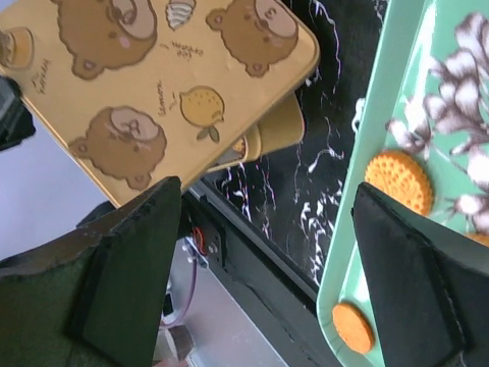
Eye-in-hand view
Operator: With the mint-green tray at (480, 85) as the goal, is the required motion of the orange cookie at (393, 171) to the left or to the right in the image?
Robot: right
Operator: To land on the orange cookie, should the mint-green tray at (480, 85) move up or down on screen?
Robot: down
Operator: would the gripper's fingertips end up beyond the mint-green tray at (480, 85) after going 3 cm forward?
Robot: No
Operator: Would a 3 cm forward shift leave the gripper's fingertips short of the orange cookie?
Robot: Yes
